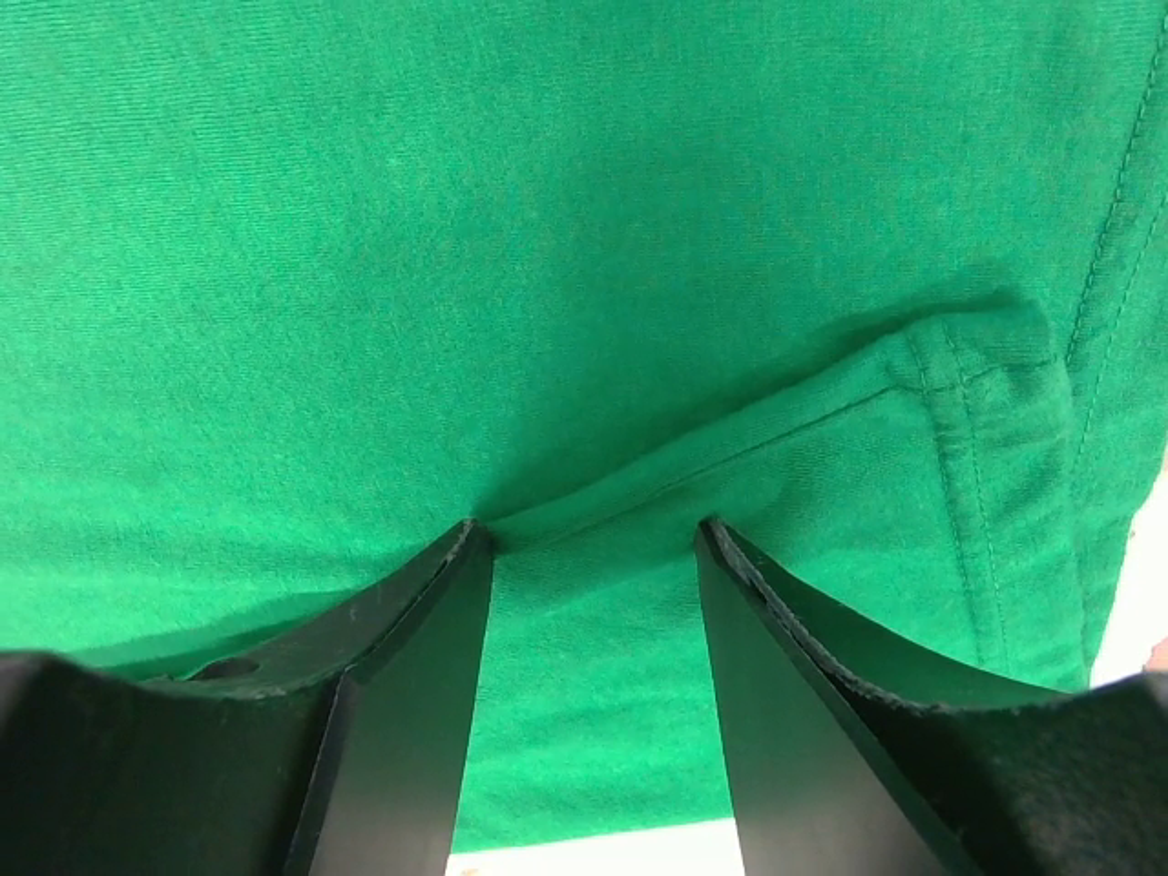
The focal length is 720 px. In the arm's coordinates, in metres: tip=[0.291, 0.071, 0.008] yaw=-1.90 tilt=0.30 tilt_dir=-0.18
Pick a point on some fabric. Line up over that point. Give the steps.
Fabric: pixel (594, 274)
Spot straight below the gripper: (591, 535)
Gap right in the image ≈ 0.001 m
Gap up in the image ≈ 0.056 m
Image right, in the arm's axes = (cos(yaw), sin(yaw)) = (cos(-1.90), sin(-1.90)) = (-0.323, -0.946)
Image up, in the arm's axes = (-sin(yaw), cos(yaw)) = (0.946, -0.323)
Move = gap right × image right + gap up × image up = 0.001 × (-0.323, -0.946) + 0.056 × (0.946, -0.323) = (0.053, -0.019) m
Target = tip + move = (0.291, 0.071) + (0.053, -0.019) = (0.344, 0.052) m
Length of the move = √(0.053² + (-0.019)²) = 0.056 m
Already lined up (within 0.02 m)? 0.056 ≥ 0.02, so no
